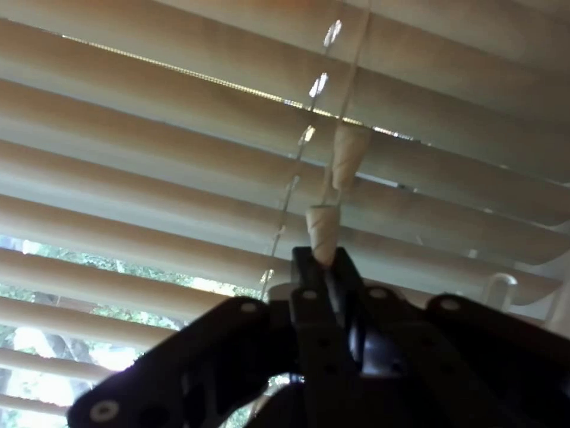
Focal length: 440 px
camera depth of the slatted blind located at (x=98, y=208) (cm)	17.4
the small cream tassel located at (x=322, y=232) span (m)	0.023
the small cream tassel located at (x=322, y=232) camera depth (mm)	159
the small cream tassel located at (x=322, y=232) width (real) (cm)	1.1
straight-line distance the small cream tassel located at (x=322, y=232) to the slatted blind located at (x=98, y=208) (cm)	8.8
